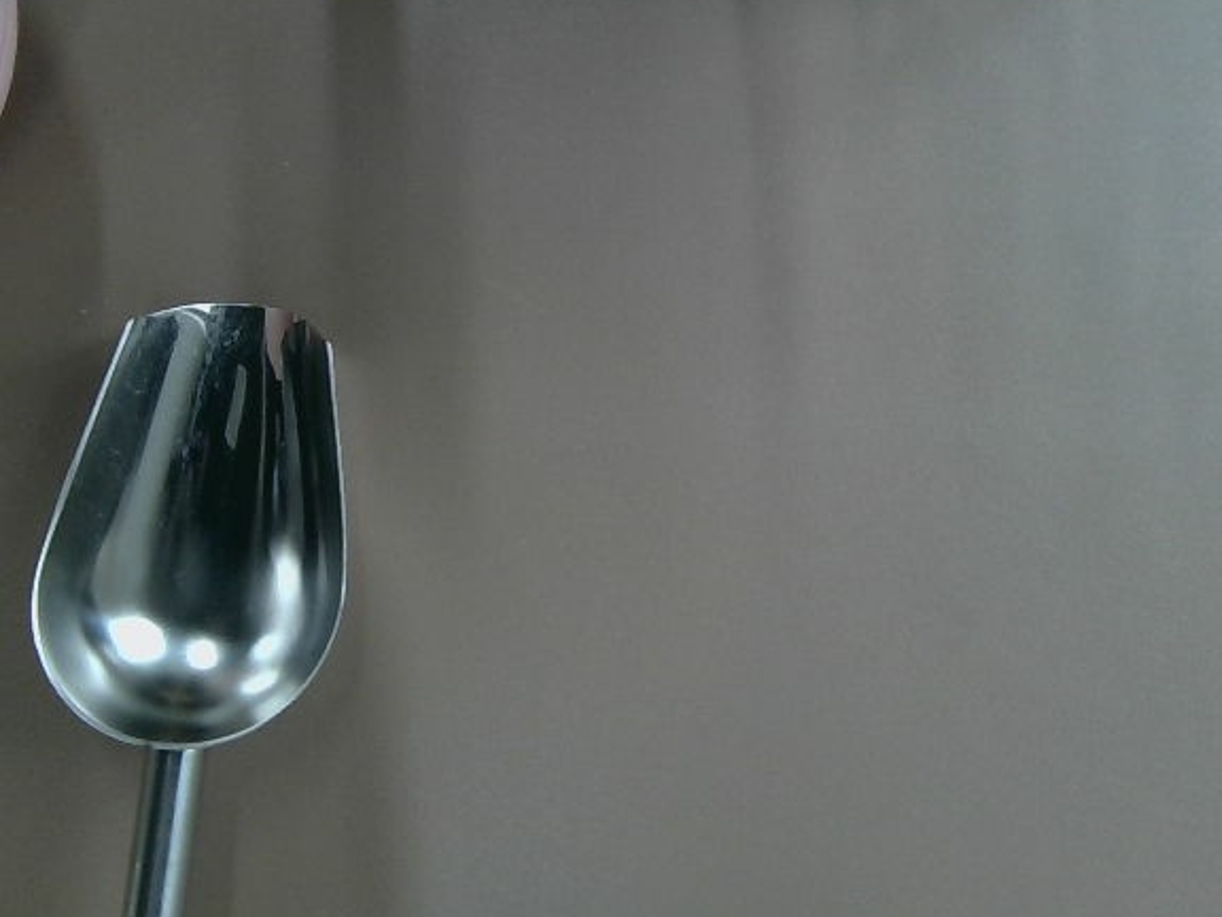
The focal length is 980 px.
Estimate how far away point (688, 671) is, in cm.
36.0
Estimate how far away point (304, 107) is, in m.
0.359
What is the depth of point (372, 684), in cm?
35.6
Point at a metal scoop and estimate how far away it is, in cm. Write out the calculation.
Pixel: (191, 565)
Edges: (40, 560), (322, 654)
Span in the image = sqrt((322 - 40)^2 + (654 - 560)^2) = 297 px
Physical span: about 9.5 cm
Distance from the camera = focal length * physical span / span in the image = 980 * 9.5 / 297 = 31.3 cm
